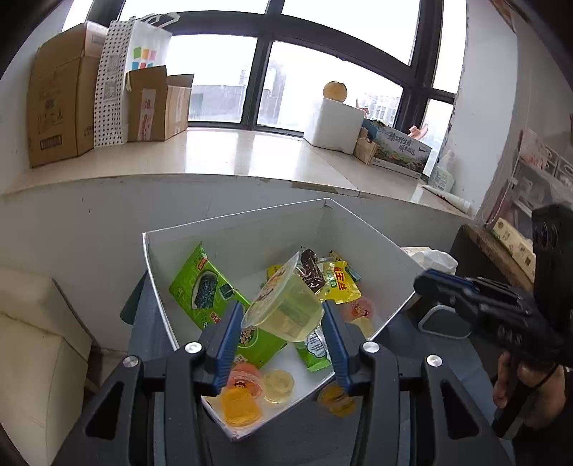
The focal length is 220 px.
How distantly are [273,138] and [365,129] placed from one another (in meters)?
0.328

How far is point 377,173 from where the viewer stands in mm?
598

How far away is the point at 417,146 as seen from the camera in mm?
667

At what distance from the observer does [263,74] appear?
0.635m

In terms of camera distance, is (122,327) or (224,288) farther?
(122,327)

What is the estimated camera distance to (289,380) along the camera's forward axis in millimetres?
215

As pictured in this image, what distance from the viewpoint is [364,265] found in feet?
1.081

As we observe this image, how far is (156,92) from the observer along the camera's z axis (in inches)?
15.26

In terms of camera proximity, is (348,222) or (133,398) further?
(348,222)

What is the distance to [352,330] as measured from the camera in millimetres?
88

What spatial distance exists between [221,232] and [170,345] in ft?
0.511

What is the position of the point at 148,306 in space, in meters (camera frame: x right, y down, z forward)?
(-0.189, 0.082, 0.260)

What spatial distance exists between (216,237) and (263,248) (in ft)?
0.269

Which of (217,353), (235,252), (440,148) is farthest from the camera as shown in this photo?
(440,148)

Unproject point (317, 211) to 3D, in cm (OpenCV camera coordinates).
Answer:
(5.7, -5.9, 35.2)

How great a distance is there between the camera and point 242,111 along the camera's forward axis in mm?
727

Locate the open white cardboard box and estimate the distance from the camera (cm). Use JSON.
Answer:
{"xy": [251, 229], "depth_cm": 28.7}

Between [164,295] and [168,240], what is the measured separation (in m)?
0.084
